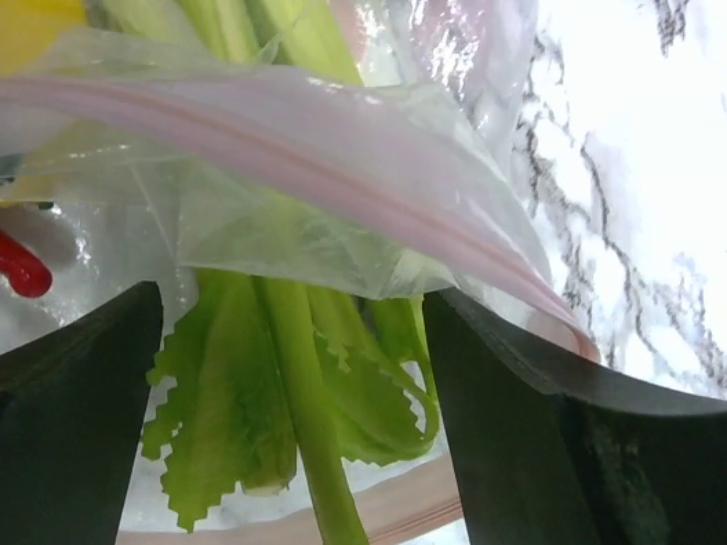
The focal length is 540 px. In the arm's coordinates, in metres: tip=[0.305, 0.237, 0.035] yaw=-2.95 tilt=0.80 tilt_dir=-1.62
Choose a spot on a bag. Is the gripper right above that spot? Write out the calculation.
Bag: at (436, 22)
Spot straight below the gripper: (290, 293)
Gap right in the image: about 0.052 m
Gap up in the image: about 0.080 m
Image right, in the arm's axes = (cos(yaw), sin(yaw)) = (cos(-2.95), sin(-2.95)) = (-0.982, -0.190)
Image up, in the arm's axes = (-sin(yaw), cos(yaw)) = (0.190, -0.982)
Move = gap right * image right + gap up * image up = 0.052 * (-0.982, -0.190) + 0.080 * (0.190, -0.982) = (-0.036, -0.088) m
Target = tip + move = (0.305, 0.237) + (-0.036, -0.088) = (0.269, 0.149) m
Distance to move = sqrt((-0.036)^2 + (-0.088)^2) = 0.095 m
Lined up (within 0.02 m)? 0.095 >= 0.02, so no
